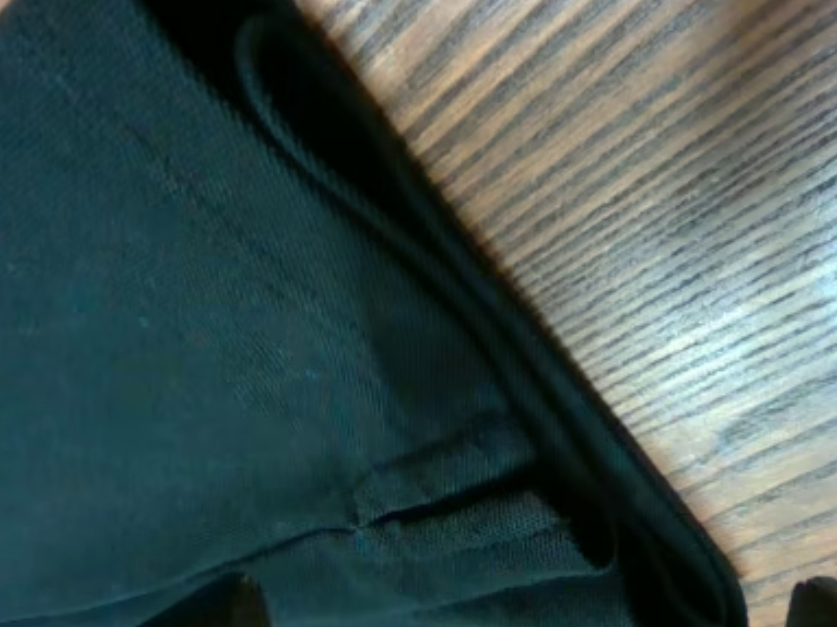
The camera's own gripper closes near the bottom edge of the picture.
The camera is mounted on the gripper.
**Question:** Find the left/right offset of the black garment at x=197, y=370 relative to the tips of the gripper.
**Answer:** 0.065 m left

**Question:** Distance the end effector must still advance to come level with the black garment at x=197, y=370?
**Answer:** 0.053 m

